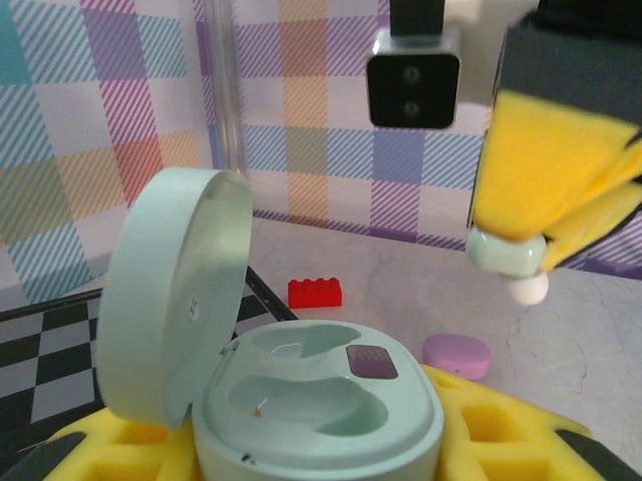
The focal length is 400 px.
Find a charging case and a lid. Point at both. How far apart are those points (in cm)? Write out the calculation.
Charging case: pixel (295, 400), depth ≈ 6.5 cm
Lid: pixel (188, 217), depth ≈ 5.1 cm
Difference in the image plane ≈ 3.2 cm
Depth difference = 6.5 - 5.1 = 1.4 cm
Total distance = √(difference in the image plane² + depth difference²) = √(3.2² + 1.4²) = 3.5 cm
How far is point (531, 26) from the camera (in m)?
0.131
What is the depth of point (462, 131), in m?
0.619
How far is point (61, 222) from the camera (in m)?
0.522
